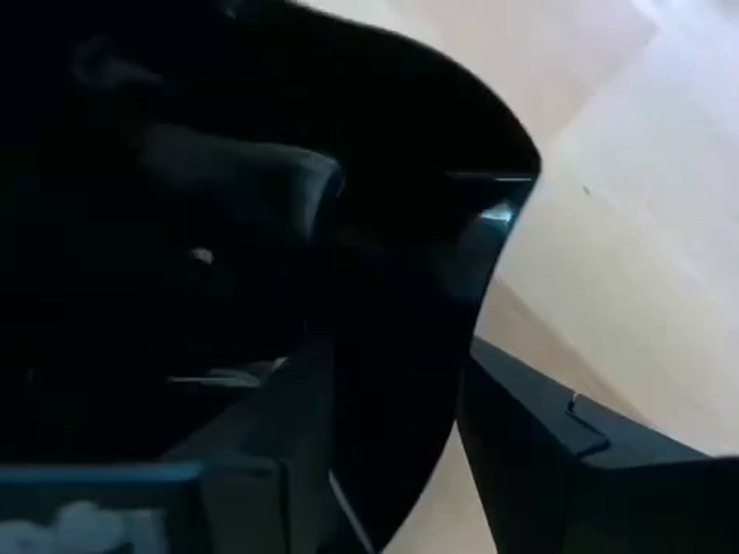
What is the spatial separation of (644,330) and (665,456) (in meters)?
0.065

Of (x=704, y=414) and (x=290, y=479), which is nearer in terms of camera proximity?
(x=290, y=479)

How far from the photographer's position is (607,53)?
0.123 metres

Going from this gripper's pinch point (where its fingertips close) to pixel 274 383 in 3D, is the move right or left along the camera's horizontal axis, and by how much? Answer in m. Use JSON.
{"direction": "left", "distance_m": 0.023}

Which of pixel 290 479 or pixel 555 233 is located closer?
pixel 290 479

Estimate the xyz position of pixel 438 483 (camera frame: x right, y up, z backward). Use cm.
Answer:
(1.5, -4.6, -11.1)

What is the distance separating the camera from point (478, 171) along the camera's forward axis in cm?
11.8

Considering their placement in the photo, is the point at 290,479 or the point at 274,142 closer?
the point at 290,479

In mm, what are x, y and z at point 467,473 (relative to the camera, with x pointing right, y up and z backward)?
(22, -44, -112)

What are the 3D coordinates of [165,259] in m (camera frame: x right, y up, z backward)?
(-0.048, 0.004, -0.116)

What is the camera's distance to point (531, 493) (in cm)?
7.1

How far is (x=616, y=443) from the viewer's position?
0.203ft

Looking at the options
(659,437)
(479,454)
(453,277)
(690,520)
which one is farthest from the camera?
(453,277)

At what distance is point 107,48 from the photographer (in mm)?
118

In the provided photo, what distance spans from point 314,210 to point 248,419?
60 mm

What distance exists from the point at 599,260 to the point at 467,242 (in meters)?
0.032

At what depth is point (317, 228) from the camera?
11.6 cm

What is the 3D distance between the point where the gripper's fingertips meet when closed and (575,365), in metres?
0.039

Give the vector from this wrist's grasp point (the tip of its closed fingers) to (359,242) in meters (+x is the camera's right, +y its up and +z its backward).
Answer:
(-0.010, 0.026, -0.005)

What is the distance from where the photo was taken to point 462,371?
0.314ft

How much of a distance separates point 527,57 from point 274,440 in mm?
109

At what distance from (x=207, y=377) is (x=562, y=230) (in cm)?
8.9

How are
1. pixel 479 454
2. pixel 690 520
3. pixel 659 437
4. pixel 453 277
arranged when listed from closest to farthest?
pixel 690 520 < pixel 659 437 < pixel 479 454 < pixel 453 277

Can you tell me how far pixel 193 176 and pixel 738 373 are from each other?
0.133 meters

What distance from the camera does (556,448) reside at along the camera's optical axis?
0.208 ft

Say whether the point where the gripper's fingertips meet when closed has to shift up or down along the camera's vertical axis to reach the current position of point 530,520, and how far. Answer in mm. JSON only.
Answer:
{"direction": "down", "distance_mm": 17}

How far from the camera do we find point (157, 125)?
0.384 feet
